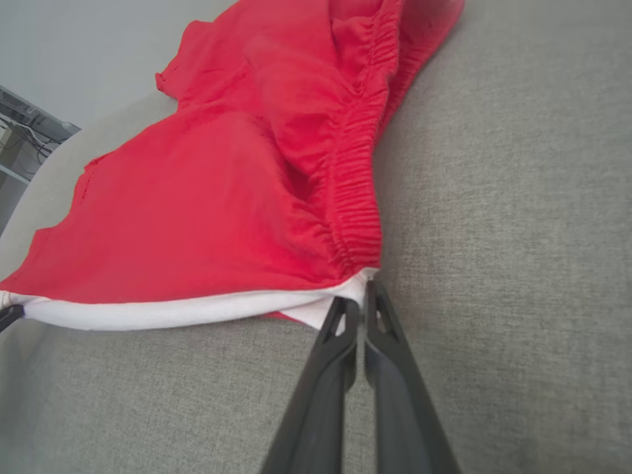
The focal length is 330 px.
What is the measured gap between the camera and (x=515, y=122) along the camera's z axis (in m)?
0.136

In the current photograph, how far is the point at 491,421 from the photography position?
94mm

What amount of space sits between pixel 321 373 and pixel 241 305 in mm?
98

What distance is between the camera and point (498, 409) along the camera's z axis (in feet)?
0.308

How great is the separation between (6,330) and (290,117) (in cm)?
37.3

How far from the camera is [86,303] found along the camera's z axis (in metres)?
0.225

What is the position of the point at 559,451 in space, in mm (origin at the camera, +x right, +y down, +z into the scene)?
(71, 63, 81)

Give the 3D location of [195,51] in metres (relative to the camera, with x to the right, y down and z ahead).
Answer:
(-0.108, -0.168, 0.321)

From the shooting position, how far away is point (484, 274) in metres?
0.114

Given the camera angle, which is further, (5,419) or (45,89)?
(45,89)

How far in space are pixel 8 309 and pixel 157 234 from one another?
136mm

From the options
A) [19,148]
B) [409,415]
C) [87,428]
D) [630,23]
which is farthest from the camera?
[19,148]

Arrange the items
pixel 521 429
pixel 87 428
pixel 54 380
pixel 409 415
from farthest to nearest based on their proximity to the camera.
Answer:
pixel 54 380, pixel 87 428, pixel 521 429, pixel 409 415

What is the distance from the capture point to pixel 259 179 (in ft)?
0.593

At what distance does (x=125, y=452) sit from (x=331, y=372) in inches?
7.23

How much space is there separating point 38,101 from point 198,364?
1.111 m

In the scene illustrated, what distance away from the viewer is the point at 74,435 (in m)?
0.218

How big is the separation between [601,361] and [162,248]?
0.741 feet

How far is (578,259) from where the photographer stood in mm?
99

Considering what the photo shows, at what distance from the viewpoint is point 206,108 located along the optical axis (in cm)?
26.8

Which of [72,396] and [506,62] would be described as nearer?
[506,62]

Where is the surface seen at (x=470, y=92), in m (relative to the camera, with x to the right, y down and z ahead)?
(0.076, -0.072, 0.157)
